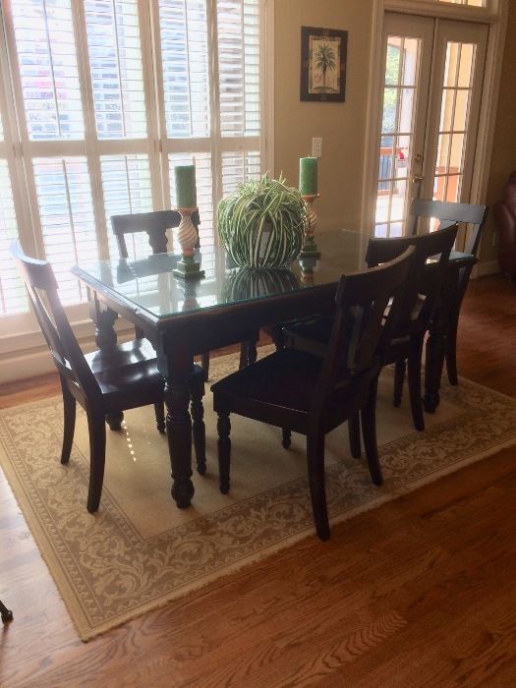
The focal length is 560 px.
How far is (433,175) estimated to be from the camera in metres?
4.53

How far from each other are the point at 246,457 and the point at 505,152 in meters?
3.91

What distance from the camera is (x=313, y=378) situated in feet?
6.48

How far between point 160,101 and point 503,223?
3.10m

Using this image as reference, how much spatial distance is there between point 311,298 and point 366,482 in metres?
0.76

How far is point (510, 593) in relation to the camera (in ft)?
5.37

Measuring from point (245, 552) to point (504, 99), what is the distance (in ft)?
14.5

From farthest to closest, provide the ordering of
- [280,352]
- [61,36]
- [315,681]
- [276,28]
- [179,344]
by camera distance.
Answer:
[276,28]
[61,36]
[280,352]
[179,344]
[315,681]

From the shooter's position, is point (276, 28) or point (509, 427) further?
point (276, 28)

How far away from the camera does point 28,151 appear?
282 centimetres

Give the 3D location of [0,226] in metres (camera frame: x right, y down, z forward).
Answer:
(-1.30, -0.59, 2.84)

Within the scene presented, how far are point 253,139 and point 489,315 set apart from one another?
2073 mm

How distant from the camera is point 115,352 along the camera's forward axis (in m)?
2.21

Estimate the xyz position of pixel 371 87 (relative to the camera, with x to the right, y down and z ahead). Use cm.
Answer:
(77, -175, 384)

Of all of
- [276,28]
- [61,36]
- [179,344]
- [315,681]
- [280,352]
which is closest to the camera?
[315,681]

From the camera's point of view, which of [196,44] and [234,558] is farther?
[196,44]

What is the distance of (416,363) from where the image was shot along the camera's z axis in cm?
240

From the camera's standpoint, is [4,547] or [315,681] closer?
[315,681]

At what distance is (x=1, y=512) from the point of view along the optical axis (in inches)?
79.0

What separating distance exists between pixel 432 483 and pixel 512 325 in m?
2.08

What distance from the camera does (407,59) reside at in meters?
4.05

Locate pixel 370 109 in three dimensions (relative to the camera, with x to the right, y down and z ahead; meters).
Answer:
(0.78, -1.62, 3.90)

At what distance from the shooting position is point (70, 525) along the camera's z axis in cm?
192
